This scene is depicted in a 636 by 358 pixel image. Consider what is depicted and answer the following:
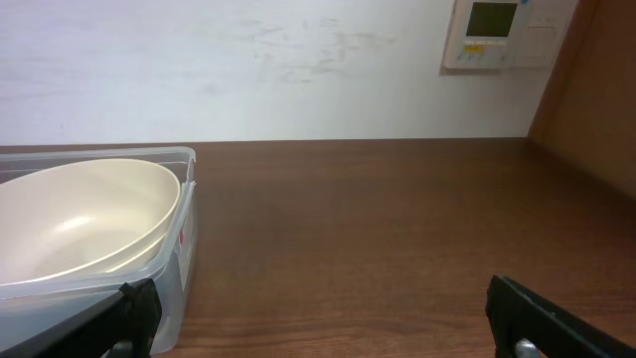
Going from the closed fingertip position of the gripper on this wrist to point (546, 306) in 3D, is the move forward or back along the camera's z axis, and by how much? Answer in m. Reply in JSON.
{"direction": "back", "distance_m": 0.023}

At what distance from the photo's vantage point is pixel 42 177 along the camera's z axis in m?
0.301

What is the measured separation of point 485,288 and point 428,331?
3.46 inches

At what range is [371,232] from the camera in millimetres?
391

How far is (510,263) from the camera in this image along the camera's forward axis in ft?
1.160

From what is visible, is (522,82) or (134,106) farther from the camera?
(522,82)

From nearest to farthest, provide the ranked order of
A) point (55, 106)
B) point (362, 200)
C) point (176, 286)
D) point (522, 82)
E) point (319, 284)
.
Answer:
point (176, 286) < point (319, 284) < point (362, 200) < point (55, 106) < point (522, 82)

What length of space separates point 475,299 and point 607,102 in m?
0.463

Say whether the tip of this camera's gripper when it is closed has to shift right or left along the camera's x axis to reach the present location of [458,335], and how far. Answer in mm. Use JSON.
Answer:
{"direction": "right", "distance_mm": 123}

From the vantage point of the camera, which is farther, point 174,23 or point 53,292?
point 174,23

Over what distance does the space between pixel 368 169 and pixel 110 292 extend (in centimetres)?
41.3

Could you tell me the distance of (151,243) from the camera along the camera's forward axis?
0.239 meters

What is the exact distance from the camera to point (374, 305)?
0.297 metres

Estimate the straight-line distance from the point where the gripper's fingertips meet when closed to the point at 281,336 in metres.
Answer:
0.199

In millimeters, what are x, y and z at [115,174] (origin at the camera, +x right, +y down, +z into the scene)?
(-202, -3, 325)

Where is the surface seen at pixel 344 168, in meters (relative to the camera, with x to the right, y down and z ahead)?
(0.048, -0.015, 0.533)

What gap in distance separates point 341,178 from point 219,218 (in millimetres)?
197

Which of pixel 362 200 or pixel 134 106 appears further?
pixel 134 106

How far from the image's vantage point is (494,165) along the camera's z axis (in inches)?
22.32

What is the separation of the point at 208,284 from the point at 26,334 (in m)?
0.138

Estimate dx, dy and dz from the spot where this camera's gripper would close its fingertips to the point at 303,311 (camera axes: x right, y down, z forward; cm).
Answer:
(-1.0, 8.5, 19.4)

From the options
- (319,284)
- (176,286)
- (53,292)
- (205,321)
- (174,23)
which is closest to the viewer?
(53,292)

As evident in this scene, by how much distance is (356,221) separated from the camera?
1.345 feet

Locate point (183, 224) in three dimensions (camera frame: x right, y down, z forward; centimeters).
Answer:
(-10.2, 3.6, 25.0)

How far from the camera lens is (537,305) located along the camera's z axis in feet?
0.236

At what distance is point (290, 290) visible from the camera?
30.8 cm
